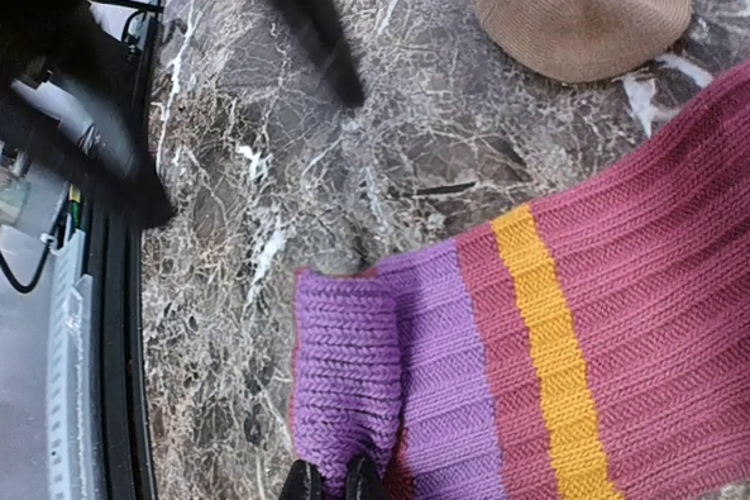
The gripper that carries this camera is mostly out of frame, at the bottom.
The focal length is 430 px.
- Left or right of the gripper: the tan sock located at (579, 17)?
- right
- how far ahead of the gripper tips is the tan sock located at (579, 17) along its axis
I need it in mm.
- 43mm
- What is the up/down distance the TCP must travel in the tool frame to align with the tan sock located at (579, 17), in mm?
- up by 105mm
